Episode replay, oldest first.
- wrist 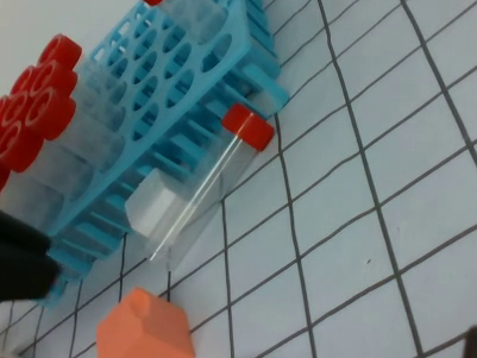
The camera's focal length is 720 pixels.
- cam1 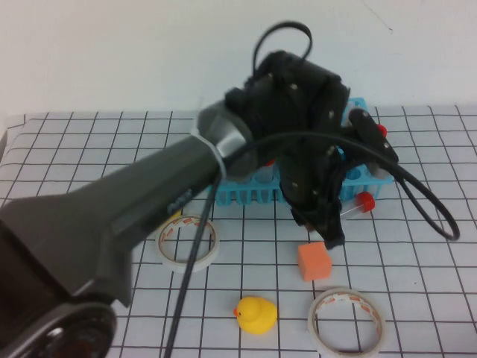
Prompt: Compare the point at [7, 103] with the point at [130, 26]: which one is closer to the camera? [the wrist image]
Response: The point at [7, 103]

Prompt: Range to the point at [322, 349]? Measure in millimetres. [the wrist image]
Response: 309 mm

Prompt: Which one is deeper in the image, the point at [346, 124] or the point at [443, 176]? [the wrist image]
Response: The point at [346, 124]

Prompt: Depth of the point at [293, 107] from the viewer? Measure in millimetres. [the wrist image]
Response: 421 mm

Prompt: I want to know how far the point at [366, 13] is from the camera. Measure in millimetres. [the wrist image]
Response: 415 mm

